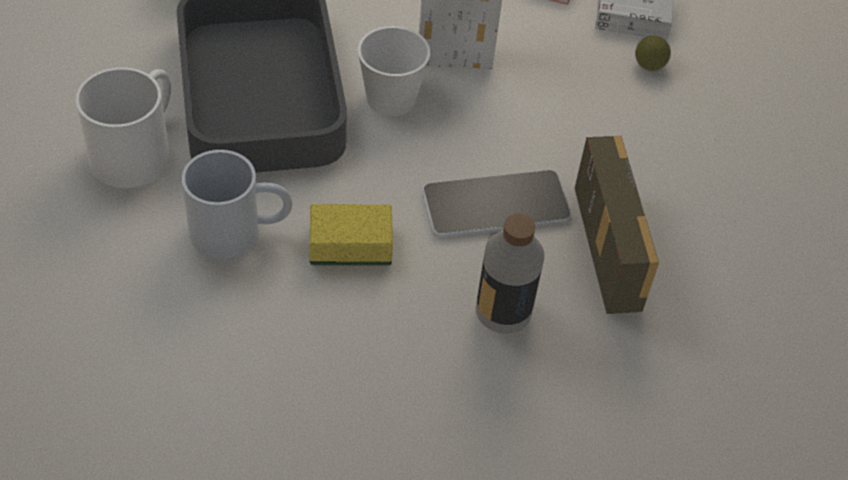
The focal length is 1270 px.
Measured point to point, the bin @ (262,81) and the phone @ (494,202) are 0.32 meters apart.
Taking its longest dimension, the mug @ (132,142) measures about 0.13 meters.
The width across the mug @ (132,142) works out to 0.09 meters.
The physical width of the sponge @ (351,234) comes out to 0.08 meters.
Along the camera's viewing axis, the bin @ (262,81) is 1.49 meters out.
